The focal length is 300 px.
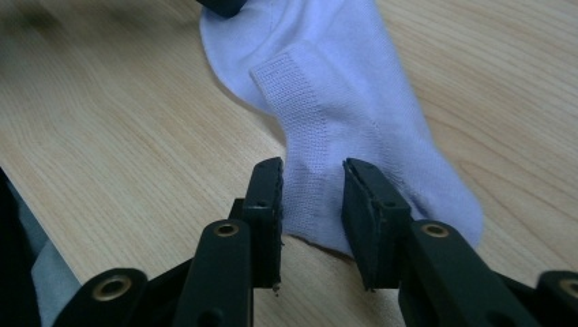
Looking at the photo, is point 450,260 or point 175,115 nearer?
point 450,260

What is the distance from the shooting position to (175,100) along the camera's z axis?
13.7 centimetres

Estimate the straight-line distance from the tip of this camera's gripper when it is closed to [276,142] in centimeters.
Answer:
2.4

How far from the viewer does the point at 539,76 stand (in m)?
0.13

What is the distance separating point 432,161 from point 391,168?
12 millimetres

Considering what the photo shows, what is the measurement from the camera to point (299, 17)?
13.9 cm

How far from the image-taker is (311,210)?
0.09 m

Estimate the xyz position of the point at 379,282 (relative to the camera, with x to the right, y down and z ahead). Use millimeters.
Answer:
(22, 29, 71)

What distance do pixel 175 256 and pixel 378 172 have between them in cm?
7.9

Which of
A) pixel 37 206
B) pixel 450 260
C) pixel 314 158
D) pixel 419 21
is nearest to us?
pixel 450 260

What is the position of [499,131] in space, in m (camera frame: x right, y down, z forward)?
(0.086, -0.013, 0.120)

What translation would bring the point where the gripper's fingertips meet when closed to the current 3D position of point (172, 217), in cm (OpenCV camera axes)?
(-5.4, 1.5, 0.3)

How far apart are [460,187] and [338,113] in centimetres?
4.7

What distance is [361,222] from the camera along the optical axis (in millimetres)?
77

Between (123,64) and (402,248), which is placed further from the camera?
(123,64)

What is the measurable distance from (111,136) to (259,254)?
10.1cm

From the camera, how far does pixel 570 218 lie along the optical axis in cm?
10.5

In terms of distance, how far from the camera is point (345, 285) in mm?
102

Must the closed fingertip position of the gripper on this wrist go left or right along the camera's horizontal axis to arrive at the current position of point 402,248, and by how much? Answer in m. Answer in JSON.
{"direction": "right", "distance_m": 0.018}

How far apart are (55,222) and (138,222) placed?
0.04 meters

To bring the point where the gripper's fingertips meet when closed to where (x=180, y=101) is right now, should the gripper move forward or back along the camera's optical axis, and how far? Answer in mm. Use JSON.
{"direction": "forward", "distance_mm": 25}

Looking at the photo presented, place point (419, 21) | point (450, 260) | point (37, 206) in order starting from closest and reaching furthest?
point (450, 260) → point (37, 206) → point (419, 21)

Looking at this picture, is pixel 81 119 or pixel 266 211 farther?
pixel 81 119

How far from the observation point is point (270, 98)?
3.74 inches

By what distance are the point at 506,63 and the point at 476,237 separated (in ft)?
0.28

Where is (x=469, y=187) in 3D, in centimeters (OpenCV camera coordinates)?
(6.9, 0.9, 11.2)

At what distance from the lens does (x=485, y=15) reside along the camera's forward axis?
0.14 meters
